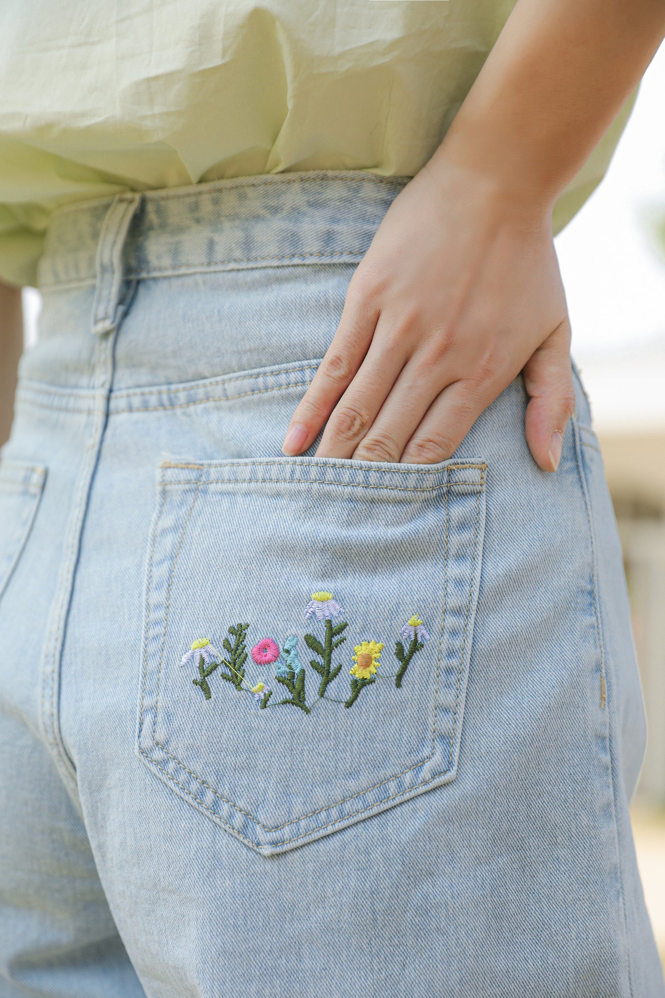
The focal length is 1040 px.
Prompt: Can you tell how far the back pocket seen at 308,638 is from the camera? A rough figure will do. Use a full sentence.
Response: Measured from the camera, the back pocket seen at 308,638 is 394 millimetres away.

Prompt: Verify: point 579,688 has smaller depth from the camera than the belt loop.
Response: Yes

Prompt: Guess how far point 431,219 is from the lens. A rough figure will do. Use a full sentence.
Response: In camera coordinates, point 431,219 has a depth of 412 millimetres.

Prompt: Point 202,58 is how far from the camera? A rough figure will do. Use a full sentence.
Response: Relative to the camera, point 202,58 sits at a depth of 414 millimetres.

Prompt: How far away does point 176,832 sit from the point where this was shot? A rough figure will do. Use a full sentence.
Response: Along the camera's viewing axis, point 176,832 is 391 millimetres out.

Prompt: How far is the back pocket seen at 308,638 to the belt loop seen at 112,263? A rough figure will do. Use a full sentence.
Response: Between the back pocket seen at 308,638 and the belt loop seen at 112,263, the distance is 197 millimetres.

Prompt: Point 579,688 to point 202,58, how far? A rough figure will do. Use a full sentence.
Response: The Euclidean distance from point 579,688 to point 202,58 measures 289 millimetres.

